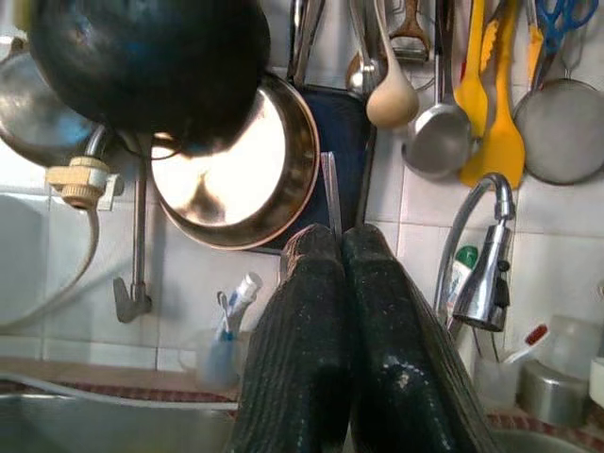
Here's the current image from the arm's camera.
[INFO] the surface at (472, 14) depth (from camera) (cm): 58.5
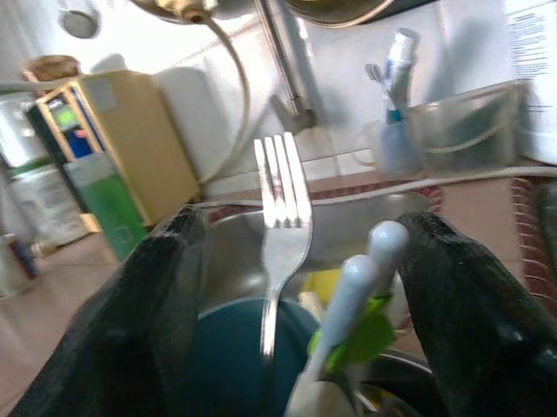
[INFO] the surface at (158, 58) depth (from camera) (cm): 67.8
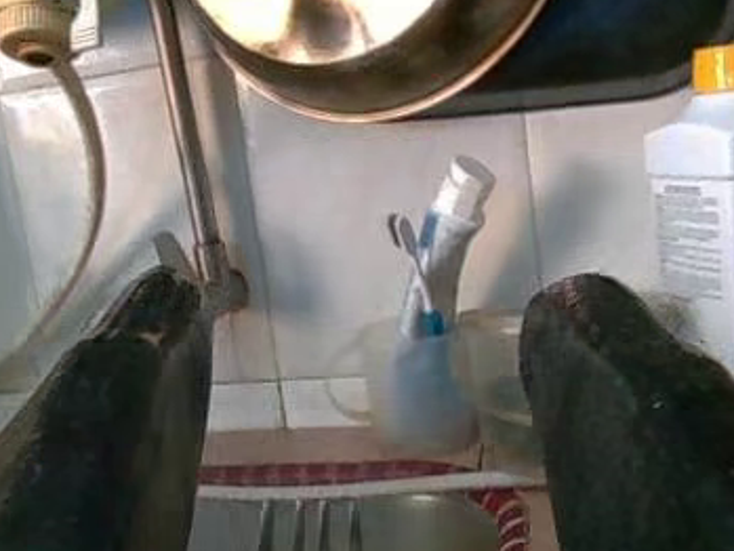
[INFO] the surface at (76, 442) depth (from camera) (cm): 6.2
